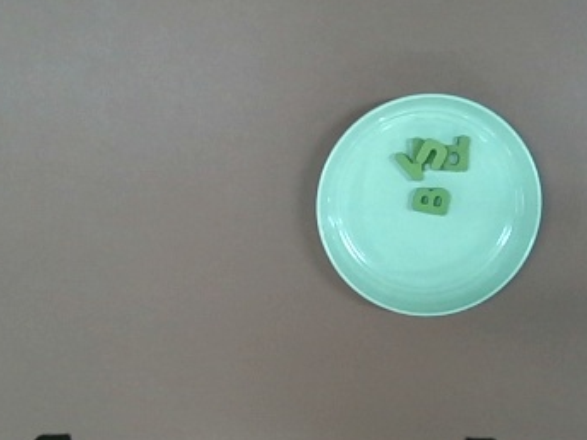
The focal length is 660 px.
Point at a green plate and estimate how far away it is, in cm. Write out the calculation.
Location: (415, 261)
Opposite edges: (318, 204), (540, 204)
Size in the image = 540 - 318 = 222 px
Actual size ≈ 19.8 cm
Distance from the camera = focal length · actual size / size in the image = 660 · 19.8 / 222 = 58.9 cm
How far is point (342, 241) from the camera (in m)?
0.608
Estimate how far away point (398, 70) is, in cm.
59.9
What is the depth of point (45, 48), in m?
0.605
